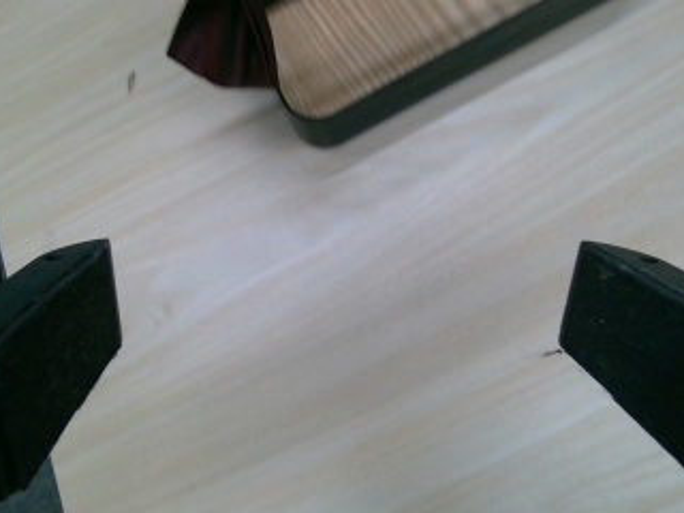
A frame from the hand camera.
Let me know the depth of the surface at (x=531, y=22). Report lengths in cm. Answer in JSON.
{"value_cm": 22.9}
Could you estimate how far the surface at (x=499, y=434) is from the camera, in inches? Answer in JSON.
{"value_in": 7.9}
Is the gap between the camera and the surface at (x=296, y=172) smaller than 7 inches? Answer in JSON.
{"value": false}
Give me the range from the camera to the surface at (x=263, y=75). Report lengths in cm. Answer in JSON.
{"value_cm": 22.5}
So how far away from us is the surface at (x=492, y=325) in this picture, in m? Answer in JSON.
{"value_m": 0.212}
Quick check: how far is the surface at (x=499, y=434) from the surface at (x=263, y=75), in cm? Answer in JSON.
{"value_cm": 19.6}
